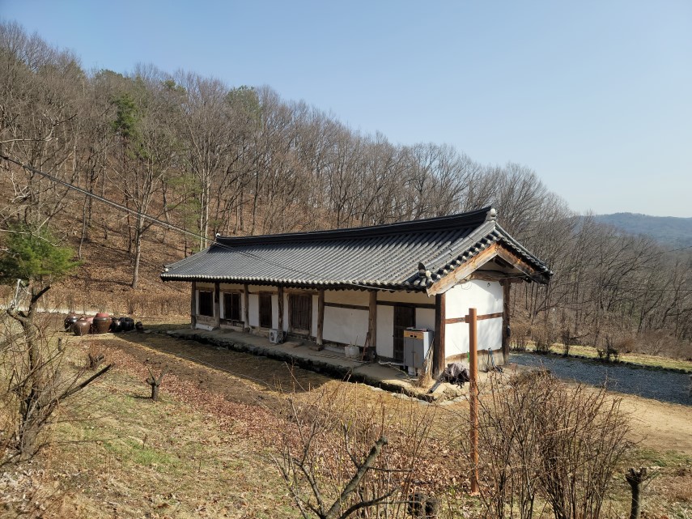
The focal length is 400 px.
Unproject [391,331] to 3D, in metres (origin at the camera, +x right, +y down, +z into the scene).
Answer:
(1.40, 2.23, 12.48)

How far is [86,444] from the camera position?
5785mm

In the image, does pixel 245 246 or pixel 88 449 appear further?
pixel 245 246

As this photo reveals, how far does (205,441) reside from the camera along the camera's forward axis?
703cm

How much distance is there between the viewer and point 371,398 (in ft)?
32.1

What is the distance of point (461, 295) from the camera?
12.2 meters

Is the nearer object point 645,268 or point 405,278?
point 405,278

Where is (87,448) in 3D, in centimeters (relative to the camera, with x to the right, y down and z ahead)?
(-365, 266, 569)

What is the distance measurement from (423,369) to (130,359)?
9.90m

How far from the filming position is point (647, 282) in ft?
127

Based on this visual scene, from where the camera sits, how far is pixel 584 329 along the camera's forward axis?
31016mm

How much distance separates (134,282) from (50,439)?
24.9 metres

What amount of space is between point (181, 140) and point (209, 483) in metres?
31.8

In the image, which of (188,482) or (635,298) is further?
(635,298)

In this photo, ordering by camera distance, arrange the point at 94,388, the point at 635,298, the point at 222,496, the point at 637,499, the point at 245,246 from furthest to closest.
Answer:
1. the point at 635,298
2. the point at 245,246
3. the point at 94,388
4. the point at 222,496
5. the point at 637,499

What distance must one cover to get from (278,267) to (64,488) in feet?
40.6

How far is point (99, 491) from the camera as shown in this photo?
4.55 metres

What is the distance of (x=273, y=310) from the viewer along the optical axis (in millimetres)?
16516

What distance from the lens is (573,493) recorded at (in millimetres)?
3711

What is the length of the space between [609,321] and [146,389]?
3666cm

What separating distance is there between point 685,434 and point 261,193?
37.6 m

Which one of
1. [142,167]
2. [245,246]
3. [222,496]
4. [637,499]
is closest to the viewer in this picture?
[637,499]

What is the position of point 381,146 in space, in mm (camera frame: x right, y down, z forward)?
(4130, -13046, 46719)
